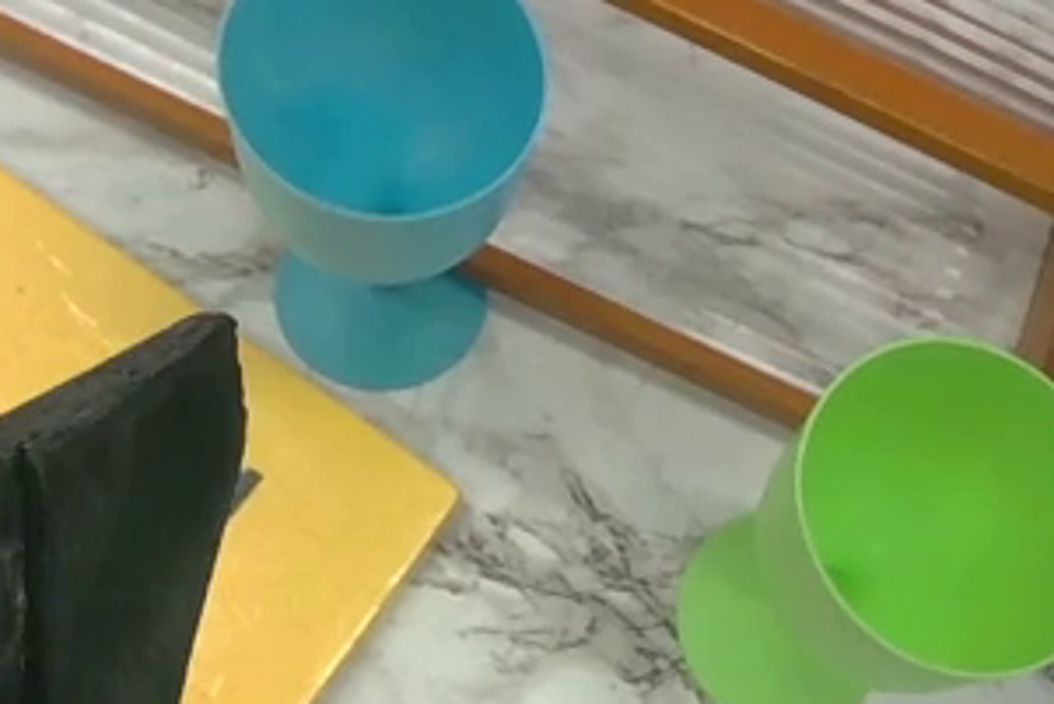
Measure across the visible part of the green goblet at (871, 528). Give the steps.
Actual span ≈ 7.5 cm
Edge pixels: (832, 386), (917, 690)
Span in the image = sqrt((917 - 832)^2 + (690 - 386)^2) = 316 px
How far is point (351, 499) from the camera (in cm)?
44.6
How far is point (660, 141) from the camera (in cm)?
54.8
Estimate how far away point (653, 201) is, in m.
0.54
